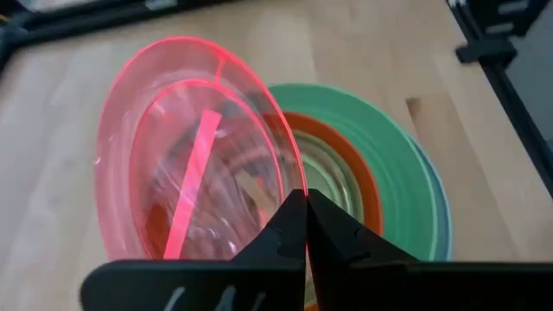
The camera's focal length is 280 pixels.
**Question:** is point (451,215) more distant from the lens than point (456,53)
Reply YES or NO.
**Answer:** NO

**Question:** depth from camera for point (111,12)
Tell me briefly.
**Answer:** Maybe 476 millimetres.

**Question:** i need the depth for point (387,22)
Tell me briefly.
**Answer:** Maybe 359 millimetres.

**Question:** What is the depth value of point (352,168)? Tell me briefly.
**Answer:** Its depth is about 224 millimetres.

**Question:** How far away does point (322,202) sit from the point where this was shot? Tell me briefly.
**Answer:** That's 92 millimetres.

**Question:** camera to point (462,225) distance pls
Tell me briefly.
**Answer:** 238 millimetres, roughly.

